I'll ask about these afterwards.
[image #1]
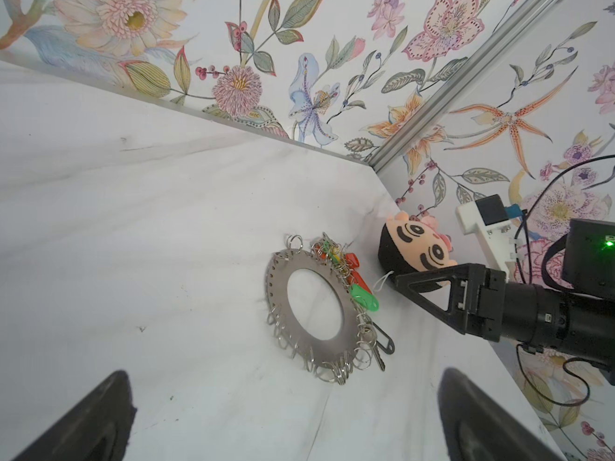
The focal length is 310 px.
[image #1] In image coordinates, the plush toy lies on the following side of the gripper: right.
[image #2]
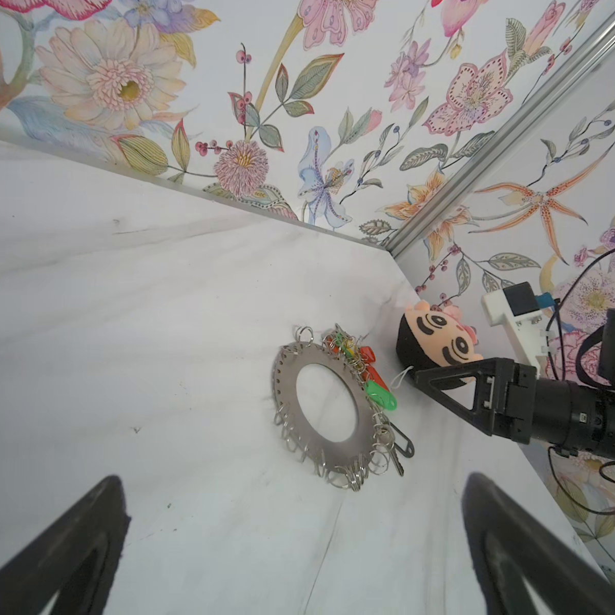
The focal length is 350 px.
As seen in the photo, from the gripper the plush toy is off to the right.
